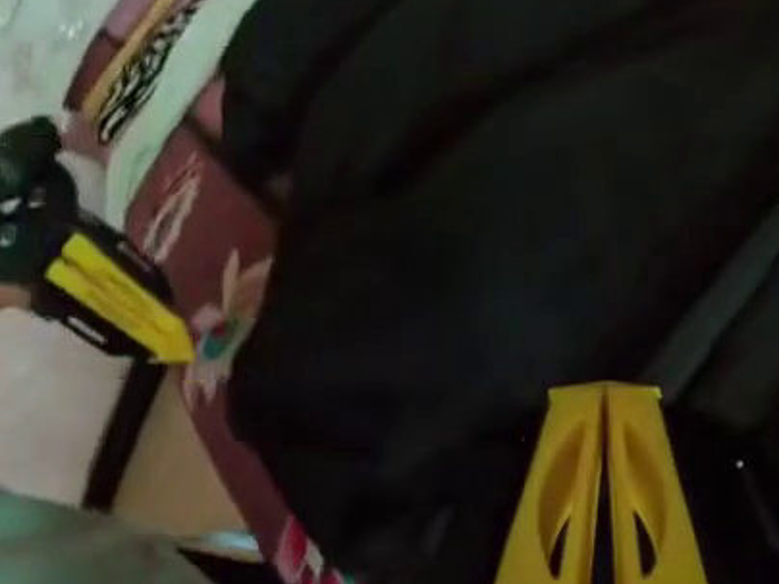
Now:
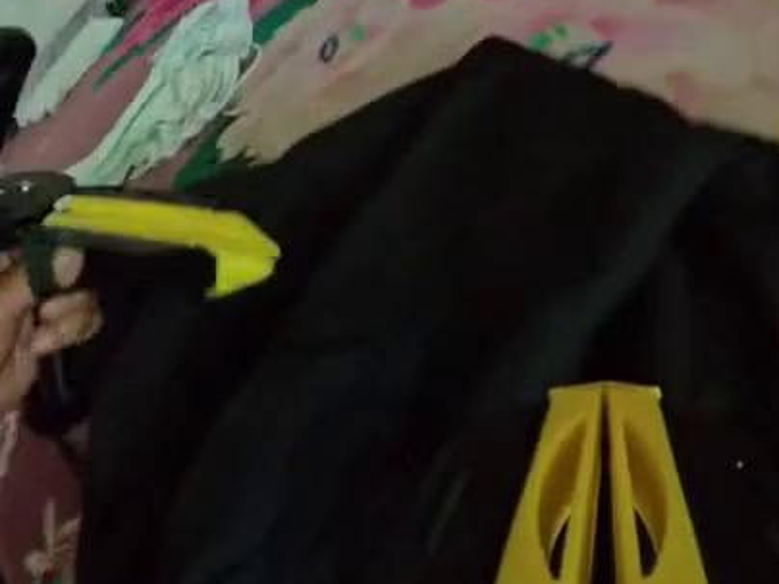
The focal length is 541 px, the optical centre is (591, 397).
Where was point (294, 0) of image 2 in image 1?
out of view
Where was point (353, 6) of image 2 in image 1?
out of view
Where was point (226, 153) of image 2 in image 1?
out of view
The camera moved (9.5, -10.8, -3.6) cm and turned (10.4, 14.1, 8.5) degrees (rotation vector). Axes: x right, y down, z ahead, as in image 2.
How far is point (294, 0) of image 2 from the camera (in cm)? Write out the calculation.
In image 1: out of view, so can't triangulate
Depth by eye ≈ 62.5 cm
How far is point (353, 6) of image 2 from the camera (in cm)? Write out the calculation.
In image 1: out of view, so can't triangulate
Depth by eye ≈ 56.8 cm
